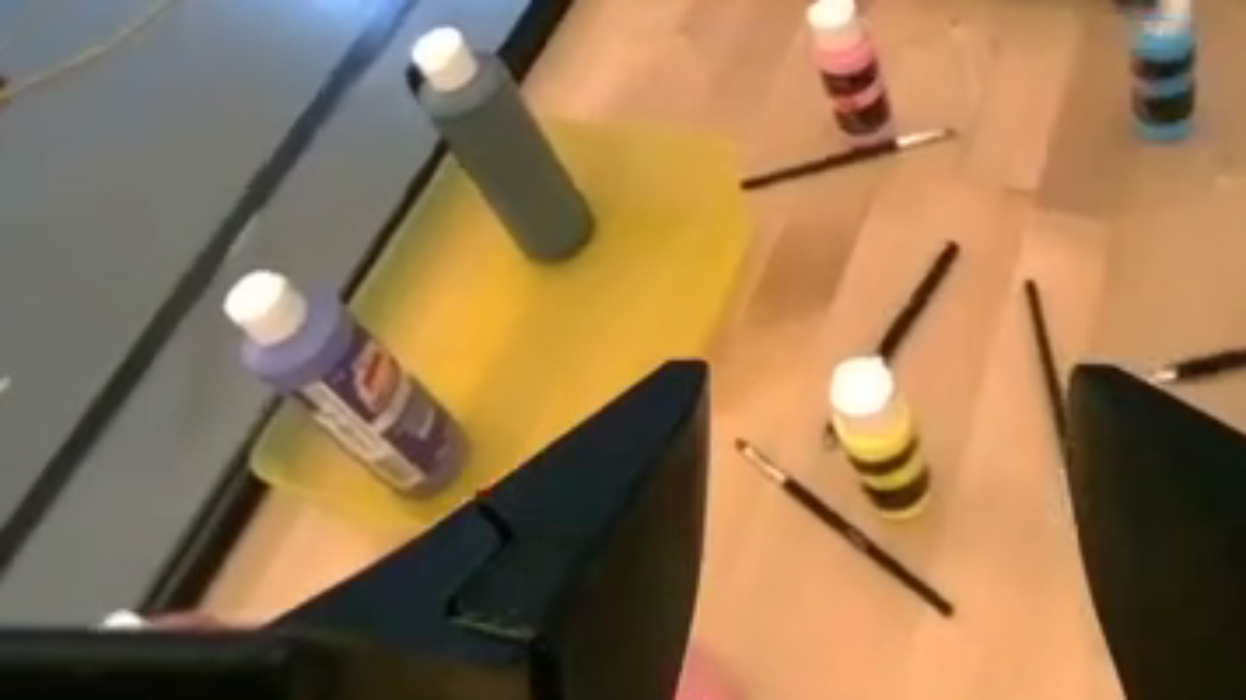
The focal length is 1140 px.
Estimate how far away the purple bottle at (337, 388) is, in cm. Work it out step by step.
Actual size ~ 4.3 cm
Opposite edges: (315, 415), (376, 343)
Apparent size = sqrt((376 - 315)**2 + (415 - 343)**2) = 94 px
Distance from the camera = focal length * actual size / apparent size = 1140 * 4.3 / 94 = 52.1 cm
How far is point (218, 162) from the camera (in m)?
2.293
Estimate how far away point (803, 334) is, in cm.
61.9
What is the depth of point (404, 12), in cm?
247.9
